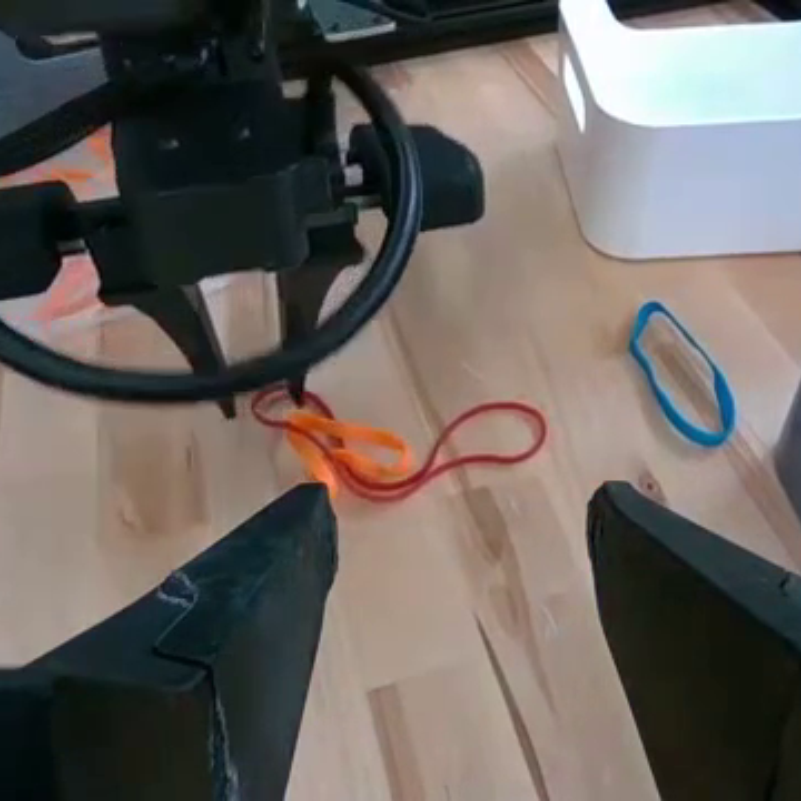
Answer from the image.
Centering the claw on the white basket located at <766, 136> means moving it 14.4 centimeters to the right and 5.1 centimeters up.
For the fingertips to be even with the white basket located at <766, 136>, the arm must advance 23.3 centimeters.
